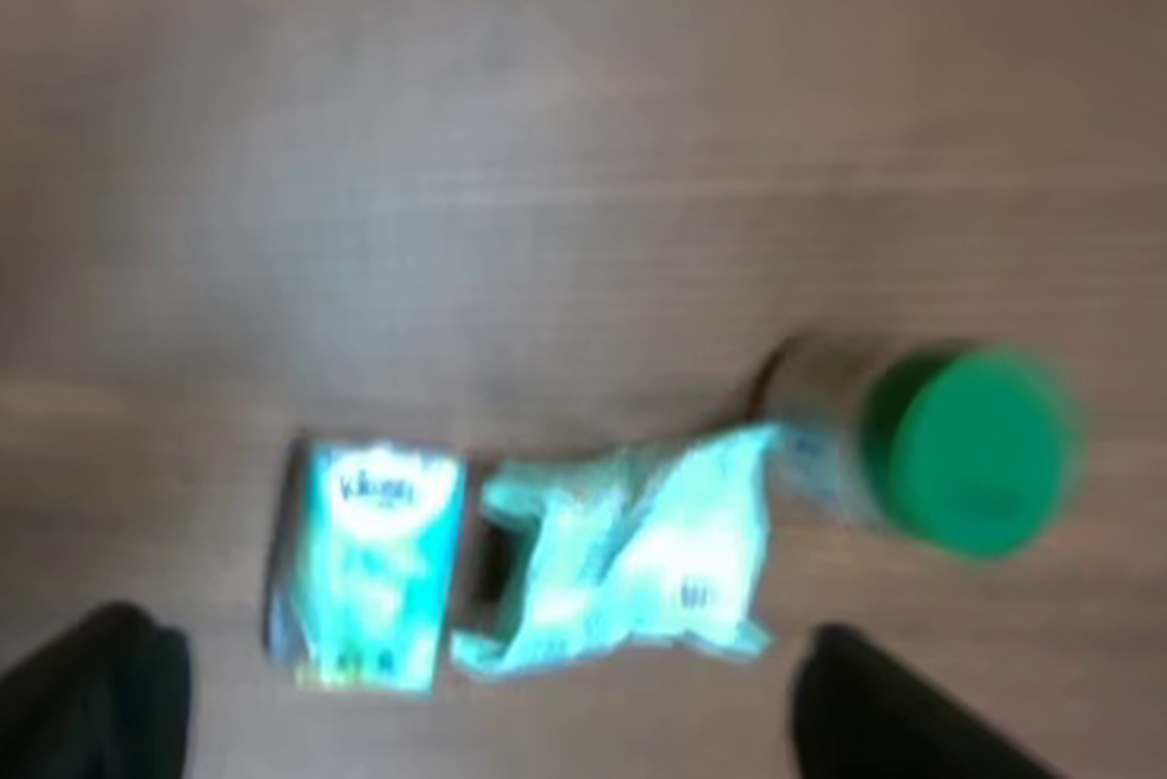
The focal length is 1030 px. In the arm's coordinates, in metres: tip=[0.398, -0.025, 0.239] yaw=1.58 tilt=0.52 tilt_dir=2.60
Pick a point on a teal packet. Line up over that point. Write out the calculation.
Teal packet: pixel (373, 490)
Going straight down, the gripper lands at: (261, 390)
Error right in the picture ≈ 0.033 m
Error up in the picture ≈ -0.029 m
Picture right, in the arm's axes = (cos(yaw), sin(yaw)) = (cos(1.58), sin(1.58)) = (-0.009, 1.000)
Picture up, in the arm's axes = (-sin(yaw), cos(yaw)) = (-1.000, -0.009)
Move = error right × picture right + error up × picture up = 0.033 × (-0.009, 1.000) + (-0.029) × (-1.000, -0.009) = (0.029, 0.033) m
New position = tip + move = (0.398, -0.025) + (0.029, 0.033) = (0.427, 0.008) m
Length of the move = √(0.029² + 0.033²) = 0.044 m
Lined up already (within 0.02 m)? 0.044 ≥ 0.02, so no
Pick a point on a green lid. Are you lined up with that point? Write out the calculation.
Green lid: pixel (969, 436)
Going straight down, the gripper lands at: (261, 390)
Error right in the picture ≈ 0.204 m
Error up in the picture ≈ -0.010 m
Picture right, in the arm's axes = (cos(yaw), sin(yaw)) = (cos(1.58), sin(1.58)) = (-0.009, 1.000)
Picture up, in the arm's axes = (-sin(yaw), cos(yaw)) = (-1.000, -0.009)
Move = error right × picture right + error up × picture up = 0.204 × (-0.009, 1.000) + (-0.010) × (-1.000, -0.009) = (0.008, 0.204) m
New position = tip + move = (0.398, -0.025) + (0.008, 0.204) = (0.406, 0.179) m
Length of the move = √(0.008² + 0.204²) = 0.204 m
Lined up (within 0.02 m)? 0.204 ≥ 0.02, so no
